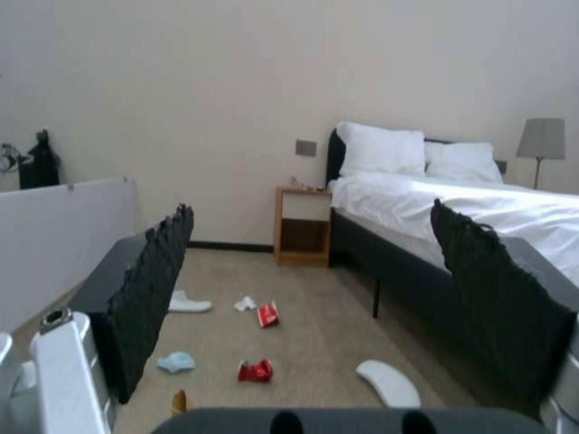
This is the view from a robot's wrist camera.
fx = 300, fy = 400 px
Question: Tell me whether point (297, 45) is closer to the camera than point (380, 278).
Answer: no

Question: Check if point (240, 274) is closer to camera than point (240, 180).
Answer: yes

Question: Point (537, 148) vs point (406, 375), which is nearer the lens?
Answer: point (406, 375)

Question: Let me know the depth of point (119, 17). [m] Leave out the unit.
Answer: 2.15

